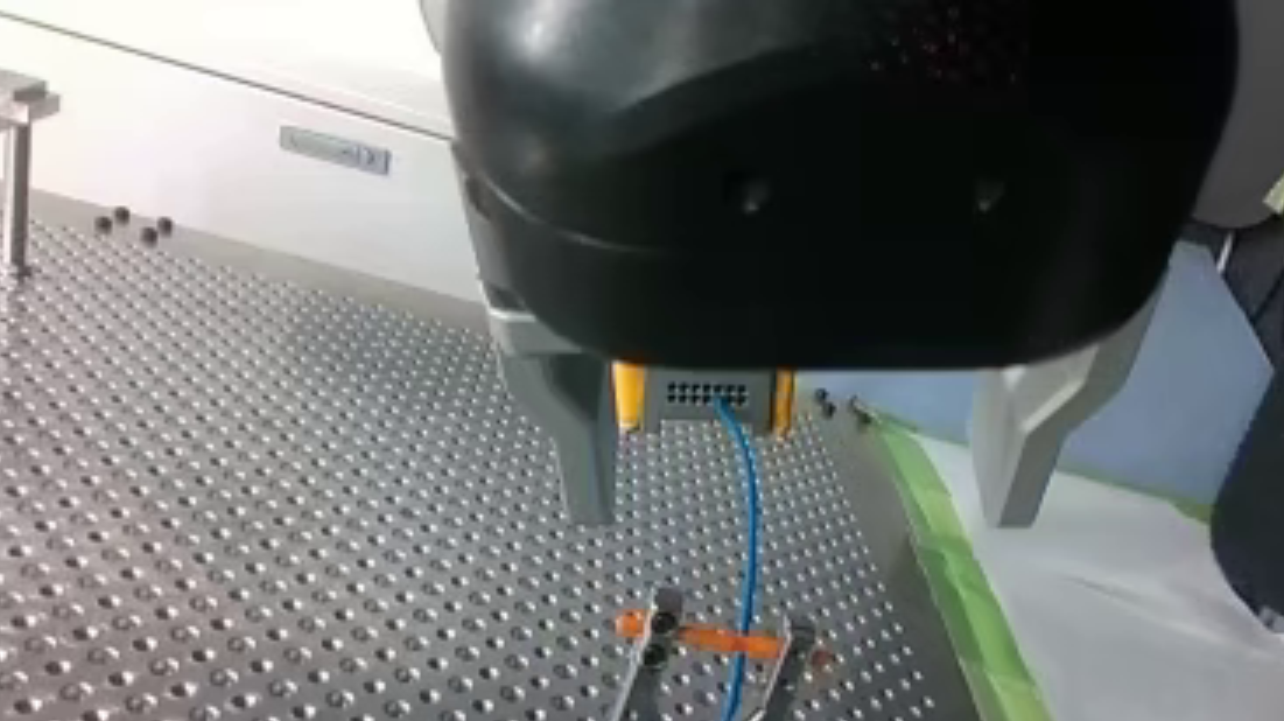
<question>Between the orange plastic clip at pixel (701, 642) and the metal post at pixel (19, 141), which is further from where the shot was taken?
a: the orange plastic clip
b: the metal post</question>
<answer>b</answer>
